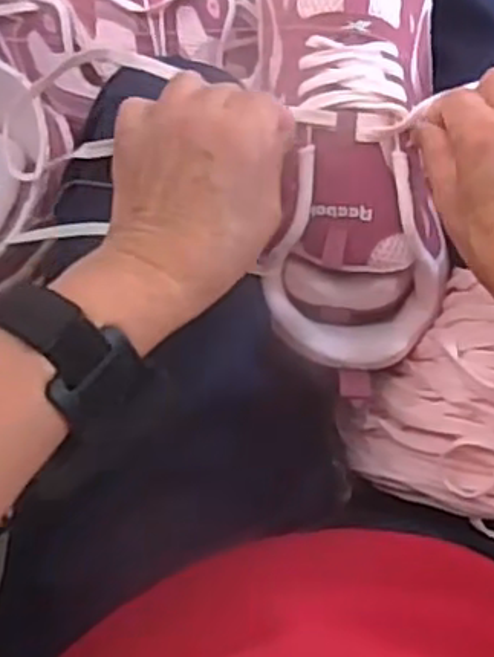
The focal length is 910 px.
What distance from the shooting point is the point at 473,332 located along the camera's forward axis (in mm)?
467

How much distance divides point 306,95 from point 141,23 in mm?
228

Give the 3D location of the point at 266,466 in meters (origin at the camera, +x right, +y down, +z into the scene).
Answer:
(0.013, 0.071, 0.498)

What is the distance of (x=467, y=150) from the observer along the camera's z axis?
0.385m

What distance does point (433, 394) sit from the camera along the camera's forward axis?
46.3 centimetres

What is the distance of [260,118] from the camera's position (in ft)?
1.304

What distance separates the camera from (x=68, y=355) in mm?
350

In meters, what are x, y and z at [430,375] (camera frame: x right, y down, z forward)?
(0.095, 0.023, 0.469)

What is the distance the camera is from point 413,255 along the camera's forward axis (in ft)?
1.472

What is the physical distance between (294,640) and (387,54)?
0.929ft

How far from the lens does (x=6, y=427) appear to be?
0.343 metres

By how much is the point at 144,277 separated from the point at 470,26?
0.359 meters

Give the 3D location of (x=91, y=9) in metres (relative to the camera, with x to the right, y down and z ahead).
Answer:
(-0.111, -0.228, 0.643)

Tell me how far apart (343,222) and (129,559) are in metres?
0.197

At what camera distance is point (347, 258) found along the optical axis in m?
0.451

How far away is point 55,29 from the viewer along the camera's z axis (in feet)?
2.102
